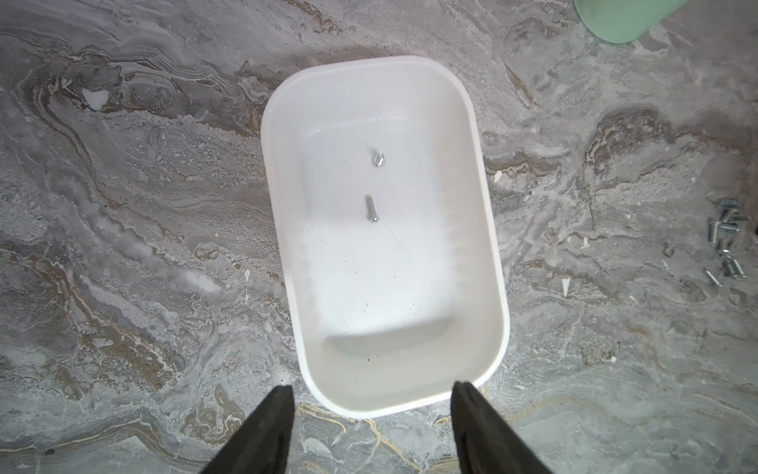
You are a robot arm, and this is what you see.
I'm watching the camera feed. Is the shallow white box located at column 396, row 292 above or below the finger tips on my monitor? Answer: Above.
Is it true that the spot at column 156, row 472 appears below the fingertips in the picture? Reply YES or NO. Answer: YES.
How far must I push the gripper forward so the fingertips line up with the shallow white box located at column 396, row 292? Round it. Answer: 0.15 metres.
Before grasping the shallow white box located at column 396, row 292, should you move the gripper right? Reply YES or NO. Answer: YES.
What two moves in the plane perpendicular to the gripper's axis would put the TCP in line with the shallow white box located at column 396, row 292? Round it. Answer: 0.02 metres right, 0.07 metres down.
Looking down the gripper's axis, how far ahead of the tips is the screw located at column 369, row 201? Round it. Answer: 0.18 metres.
